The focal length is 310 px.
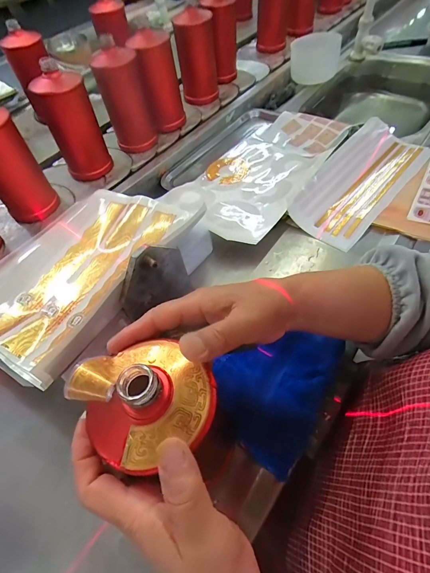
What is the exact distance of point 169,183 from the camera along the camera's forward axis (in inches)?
24.05

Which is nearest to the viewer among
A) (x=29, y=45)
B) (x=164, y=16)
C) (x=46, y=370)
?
(x=46, y=370)

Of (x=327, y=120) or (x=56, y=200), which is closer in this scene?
(x=56, y=200)

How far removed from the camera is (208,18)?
69.3 centimetres

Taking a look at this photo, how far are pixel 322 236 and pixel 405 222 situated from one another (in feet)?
0.43

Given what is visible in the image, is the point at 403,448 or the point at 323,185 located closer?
the point at 403,448

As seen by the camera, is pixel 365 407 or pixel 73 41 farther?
pixel 73 41

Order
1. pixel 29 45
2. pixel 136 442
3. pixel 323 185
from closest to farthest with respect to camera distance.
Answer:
pixel 136 442, pixel 323 185, pixel 29 45

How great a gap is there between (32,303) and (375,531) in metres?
0.44

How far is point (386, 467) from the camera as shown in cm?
24.6

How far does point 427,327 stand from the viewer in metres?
0.28

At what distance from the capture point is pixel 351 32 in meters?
1.13

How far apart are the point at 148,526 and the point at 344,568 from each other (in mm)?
180

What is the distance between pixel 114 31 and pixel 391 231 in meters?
0.84

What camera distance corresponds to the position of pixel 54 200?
568mm

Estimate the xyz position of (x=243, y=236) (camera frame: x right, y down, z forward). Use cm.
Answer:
(4.3, -7.5, 46.4)

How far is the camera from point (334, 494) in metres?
0.29

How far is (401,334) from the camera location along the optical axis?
0.937ft

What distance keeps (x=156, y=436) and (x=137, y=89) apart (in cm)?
65.5

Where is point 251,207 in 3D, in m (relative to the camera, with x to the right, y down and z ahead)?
(0.063, -0.138, 0.535)

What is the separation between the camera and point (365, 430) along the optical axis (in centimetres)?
30.3

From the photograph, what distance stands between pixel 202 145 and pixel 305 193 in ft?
1.02

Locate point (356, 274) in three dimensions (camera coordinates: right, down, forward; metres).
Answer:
(0.128, -0.011, 0.279)
